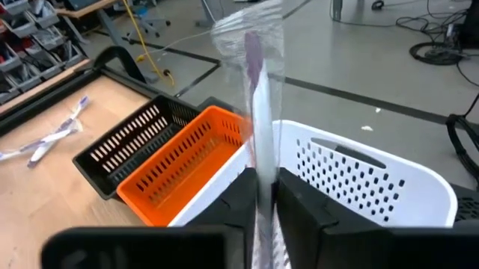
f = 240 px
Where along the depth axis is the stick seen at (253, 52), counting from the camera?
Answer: That's 4.0 inches.
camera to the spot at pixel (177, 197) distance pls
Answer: Maybe 11.7 inches.
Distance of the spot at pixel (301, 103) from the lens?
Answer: The depth is 65.4 inches.
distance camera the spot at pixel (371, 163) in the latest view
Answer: I'd say 7.5 inches.
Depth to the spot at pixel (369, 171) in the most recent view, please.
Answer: Around 7.7 inches.
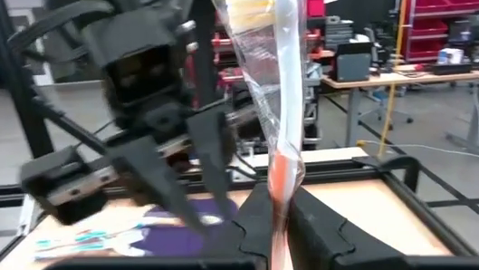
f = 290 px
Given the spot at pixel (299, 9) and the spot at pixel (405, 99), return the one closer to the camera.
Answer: The spot at pixel (299, 9) sits closer.
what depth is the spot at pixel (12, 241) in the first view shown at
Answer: Estimated at 12.4 inches.
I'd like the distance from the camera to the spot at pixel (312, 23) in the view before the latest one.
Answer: That's 98.4 inches.
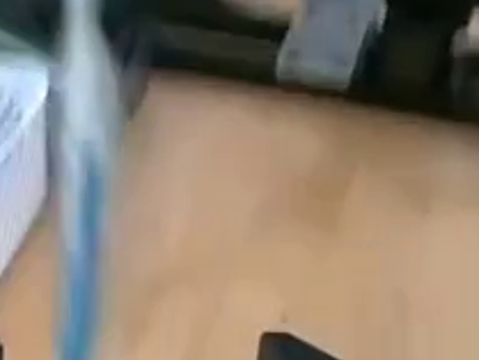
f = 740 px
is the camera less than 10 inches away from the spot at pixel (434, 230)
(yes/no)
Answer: No
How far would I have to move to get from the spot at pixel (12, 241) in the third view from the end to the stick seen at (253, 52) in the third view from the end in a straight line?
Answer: Close to 16.0 inches.
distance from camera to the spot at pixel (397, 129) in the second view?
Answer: That's 131.7 inches.
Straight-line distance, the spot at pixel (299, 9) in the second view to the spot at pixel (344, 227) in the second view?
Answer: About 2.5 inches, straight-line.
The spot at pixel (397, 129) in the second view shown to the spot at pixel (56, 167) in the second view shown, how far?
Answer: I get 146.3 inches.
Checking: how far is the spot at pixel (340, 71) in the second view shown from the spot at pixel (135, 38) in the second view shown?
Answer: Around 84.4 inches.
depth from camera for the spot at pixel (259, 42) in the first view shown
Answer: Roughly 4.1 inches.
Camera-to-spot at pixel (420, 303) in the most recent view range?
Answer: Around 16.6 inches.
